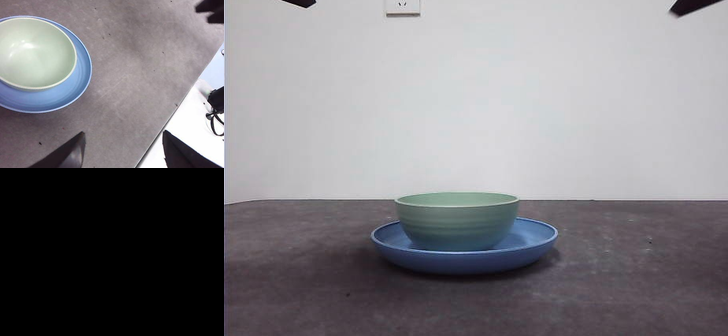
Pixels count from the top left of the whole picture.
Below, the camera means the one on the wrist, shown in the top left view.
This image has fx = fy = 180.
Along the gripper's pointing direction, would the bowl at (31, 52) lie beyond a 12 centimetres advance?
yep

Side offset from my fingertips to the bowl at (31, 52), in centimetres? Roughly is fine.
left: 16

